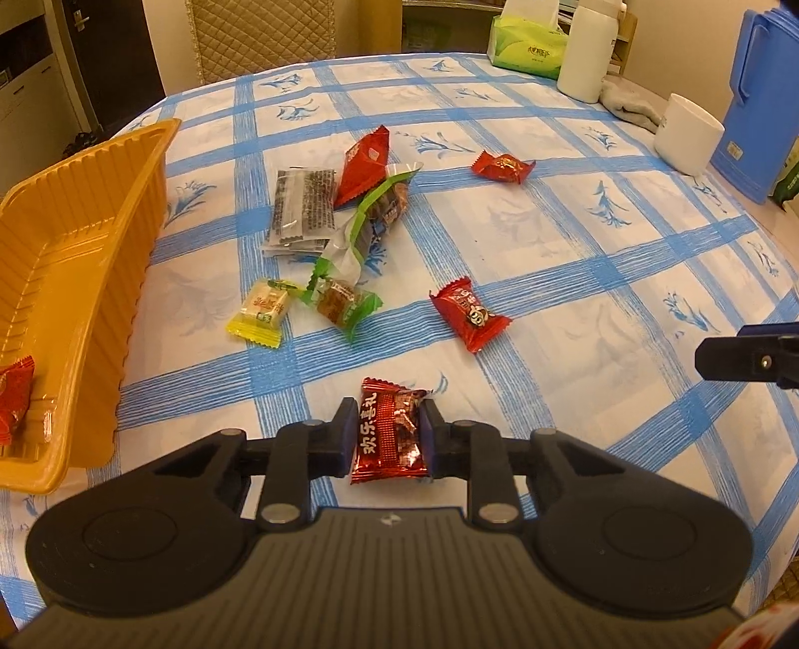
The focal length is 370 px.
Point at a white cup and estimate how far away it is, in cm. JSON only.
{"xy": [678, 129], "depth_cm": 30.3}
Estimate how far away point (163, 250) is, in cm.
23.6
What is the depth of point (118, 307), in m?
0.17
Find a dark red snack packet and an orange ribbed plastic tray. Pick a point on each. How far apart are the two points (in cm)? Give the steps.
Dark red snack packet: pixel (456, 303), depth ≈ 19.1 cm
Orange ribbed plastic tray: pixel (79, 228), depth ≈ 25.2 cm
Difference in the image plane ≈ 33.5 cm
Depth difference = 25.2 − 19.1 = 6.1 cm
Total distance = √(difference in the image plane² + depth difference²) = √(33.5² + 6.1²) = 34.1 cm
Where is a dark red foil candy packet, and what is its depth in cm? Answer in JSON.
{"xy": [389, 447], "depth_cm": 14.6}
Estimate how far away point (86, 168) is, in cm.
22.1
